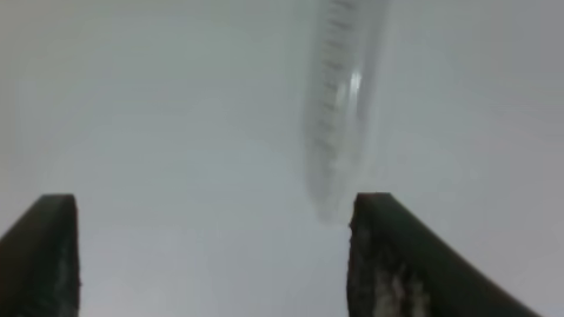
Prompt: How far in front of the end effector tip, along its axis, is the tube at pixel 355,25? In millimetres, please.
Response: About 110 mm.

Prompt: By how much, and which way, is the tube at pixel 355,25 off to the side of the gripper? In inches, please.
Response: About 2.1 in to the right.

